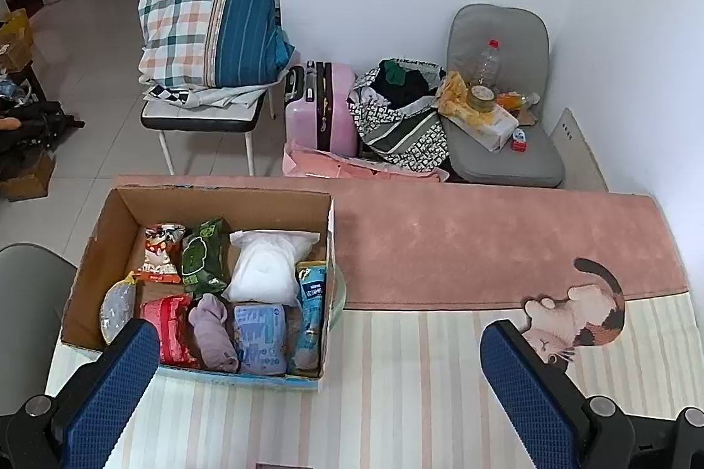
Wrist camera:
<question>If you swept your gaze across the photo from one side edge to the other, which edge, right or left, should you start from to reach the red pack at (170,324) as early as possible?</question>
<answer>left</answer>
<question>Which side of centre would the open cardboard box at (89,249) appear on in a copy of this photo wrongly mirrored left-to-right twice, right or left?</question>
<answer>left</answer>
